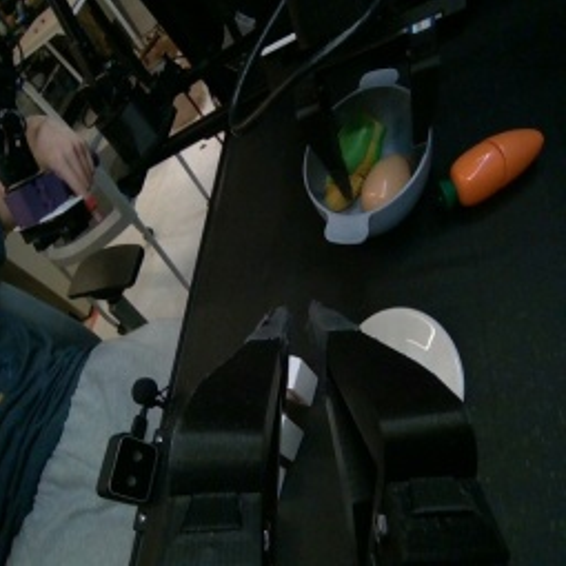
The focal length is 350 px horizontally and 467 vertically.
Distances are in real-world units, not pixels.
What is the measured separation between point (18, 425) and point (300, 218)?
0.575 meters

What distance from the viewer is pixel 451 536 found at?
64 millimetres

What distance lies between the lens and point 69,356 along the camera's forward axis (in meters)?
0.734

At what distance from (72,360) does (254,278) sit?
0.506 m

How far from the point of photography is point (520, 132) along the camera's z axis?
0.304 m

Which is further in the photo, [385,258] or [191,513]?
[385,258]

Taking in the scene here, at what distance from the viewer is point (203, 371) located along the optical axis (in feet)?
1.373

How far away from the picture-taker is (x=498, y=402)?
0.816ft

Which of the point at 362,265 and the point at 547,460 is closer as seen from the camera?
the point at 547,460

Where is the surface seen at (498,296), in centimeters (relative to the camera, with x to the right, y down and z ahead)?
(17.5, 0.8, 28.0)

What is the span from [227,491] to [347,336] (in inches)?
2.16

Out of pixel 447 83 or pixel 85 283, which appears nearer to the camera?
pixel 447 83

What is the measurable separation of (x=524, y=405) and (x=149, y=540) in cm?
34.5

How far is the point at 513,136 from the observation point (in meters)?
0.301

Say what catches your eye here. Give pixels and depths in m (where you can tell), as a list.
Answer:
- person (61, 152)
- egg (389, 187): 0.329 m
- bowl (367, 105): 0.373 m

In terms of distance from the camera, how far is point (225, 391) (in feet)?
0.278

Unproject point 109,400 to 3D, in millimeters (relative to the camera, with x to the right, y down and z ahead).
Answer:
(-315, 161, 633)

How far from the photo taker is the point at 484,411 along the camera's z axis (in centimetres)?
25.1
